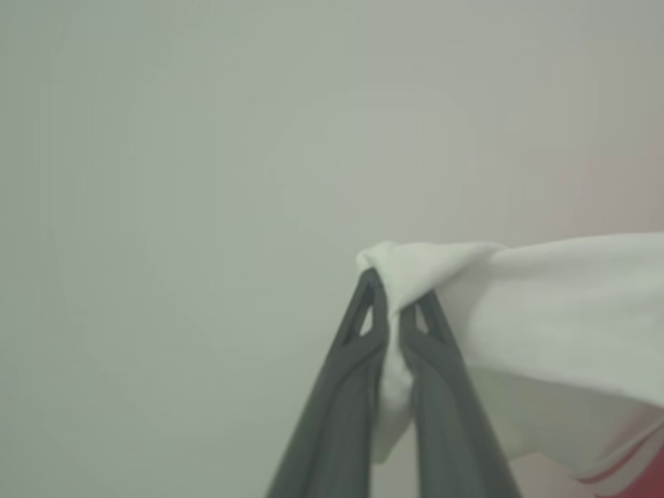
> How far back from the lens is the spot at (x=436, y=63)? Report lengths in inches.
about 10.7 in
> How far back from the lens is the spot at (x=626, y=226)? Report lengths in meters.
about 0.259 m
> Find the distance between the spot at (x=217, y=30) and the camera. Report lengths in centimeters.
about 30.0 cm
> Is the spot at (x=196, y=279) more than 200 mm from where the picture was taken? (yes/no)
yes
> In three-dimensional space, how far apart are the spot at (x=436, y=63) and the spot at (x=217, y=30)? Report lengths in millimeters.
about 147 mm
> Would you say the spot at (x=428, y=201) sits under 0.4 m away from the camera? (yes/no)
yes
